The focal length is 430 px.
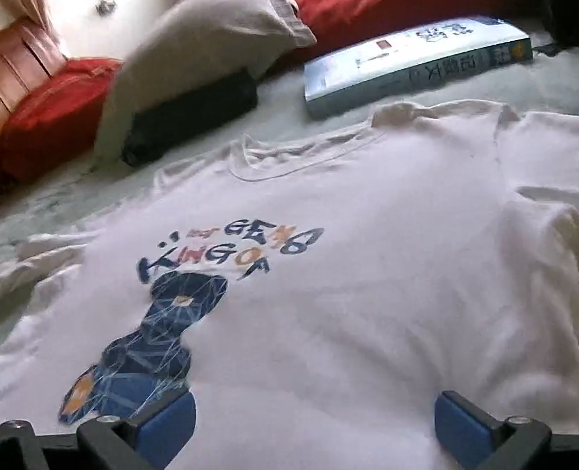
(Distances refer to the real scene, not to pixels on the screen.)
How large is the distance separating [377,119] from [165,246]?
0.202 m

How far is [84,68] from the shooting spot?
1207 millimetres

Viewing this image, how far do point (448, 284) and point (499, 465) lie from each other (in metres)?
0.120

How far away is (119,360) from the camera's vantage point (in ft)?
0.780

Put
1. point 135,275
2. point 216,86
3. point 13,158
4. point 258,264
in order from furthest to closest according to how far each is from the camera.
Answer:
point 13,158 > point 216,86 > point 135,275 > point 258,264

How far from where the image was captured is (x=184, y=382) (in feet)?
0.657

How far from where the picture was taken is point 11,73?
132.9cm

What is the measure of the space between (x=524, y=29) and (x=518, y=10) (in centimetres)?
8.6

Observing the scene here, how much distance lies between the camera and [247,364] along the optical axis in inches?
7.57

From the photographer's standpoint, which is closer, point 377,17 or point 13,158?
point 377,17

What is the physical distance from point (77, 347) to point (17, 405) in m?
0.065

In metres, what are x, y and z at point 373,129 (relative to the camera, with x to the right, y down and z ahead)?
(0.068, -0.089, 0.349)

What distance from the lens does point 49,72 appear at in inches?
57.93

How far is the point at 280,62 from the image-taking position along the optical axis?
27.04 inches

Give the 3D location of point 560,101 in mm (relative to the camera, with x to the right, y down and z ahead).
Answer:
(216, -117, 291)

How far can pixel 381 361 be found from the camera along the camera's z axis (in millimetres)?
162

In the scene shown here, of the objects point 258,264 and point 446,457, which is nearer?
point 446,457

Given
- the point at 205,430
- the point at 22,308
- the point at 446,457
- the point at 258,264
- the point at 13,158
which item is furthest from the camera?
the point at 13,158

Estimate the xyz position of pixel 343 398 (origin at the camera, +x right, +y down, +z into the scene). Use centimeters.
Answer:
(2.0, 6.2, 15.6)

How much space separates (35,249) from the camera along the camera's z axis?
0.489 metres

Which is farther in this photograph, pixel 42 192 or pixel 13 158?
pixel 13 158

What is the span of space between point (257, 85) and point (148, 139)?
0.664 feet

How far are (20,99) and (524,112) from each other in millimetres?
1647
